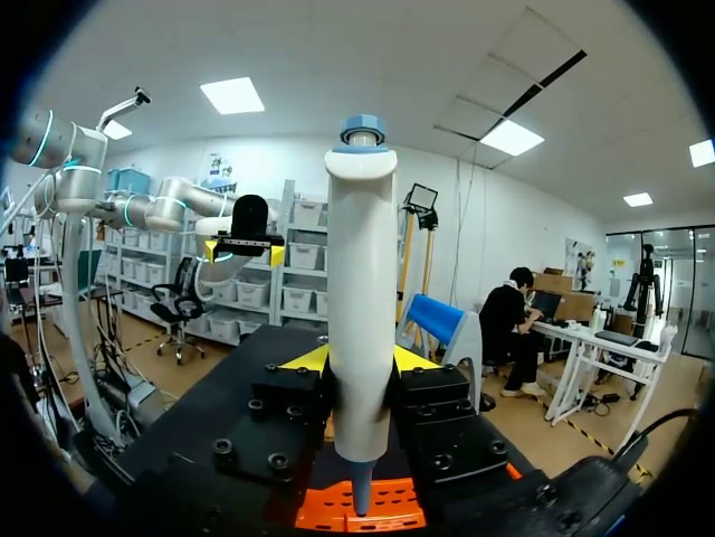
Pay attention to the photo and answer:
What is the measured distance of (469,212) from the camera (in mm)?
2873

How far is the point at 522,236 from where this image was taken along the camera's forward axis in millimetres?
2962

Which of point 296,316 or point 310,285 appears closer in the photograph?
point 296,316

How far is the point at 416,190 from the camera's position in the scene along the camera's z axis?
1.987 m

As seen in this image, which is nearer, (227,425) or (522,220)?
(227,425)

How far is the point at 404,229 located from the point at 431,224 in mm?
307

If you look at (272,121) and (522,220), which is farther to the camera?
(522,220)

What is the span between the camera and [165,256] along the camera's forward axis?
2.205m

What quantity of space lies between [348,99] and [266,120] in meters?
1.084

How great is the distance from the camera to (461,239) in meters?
2.852

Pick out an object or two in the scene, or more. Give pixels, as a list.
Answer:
- pipette (360,280)

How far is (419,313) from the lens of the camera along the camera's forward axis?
55.3cm

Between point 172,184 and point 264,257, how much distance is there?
1.621 metres

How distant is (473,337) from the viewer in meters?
0.353

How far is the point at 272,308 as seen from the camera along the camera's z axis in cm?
213.5

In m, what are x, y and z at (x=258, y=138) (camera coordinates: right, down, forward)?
(-1.379, -1.640, 2.616)

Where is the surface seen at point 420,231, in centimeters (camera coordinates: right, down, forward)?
(70.6, -36.8, 277.6)

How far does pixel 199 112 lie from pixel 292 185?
1.686m
